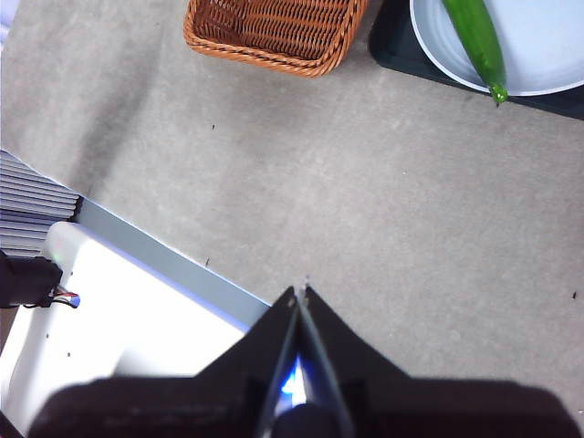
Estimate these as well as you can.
Input: In the actual world, the surface at [90, 316] is how far from the surface at [259, 21]? Report lengths in centimeters. Just the number.
Output: 42.2
Input: In the actual world, the surface at [547, 382] is how far from the surface at [55, 298]? Report lengths in centimeters. Just the number.
Output: 57.4
Input: In the actual world, the surface at [557, 69] is how far from the surface at [363, 352]? Report lengths in centimeters. Just the number.
Output: 34.9
Input: Camera distance of the surface at [547, 382]? Report lengths in centimeters. Just the number.
Output: 31.8
Input: Could you check if the surface at [557, 69] is closer to the camera than 20 cm?
Output: no
Input: Work out how far the surface at [363, 352] is from the camera's viewpoint. Report lengths in centimeters. Just the number.
Output: 8.8
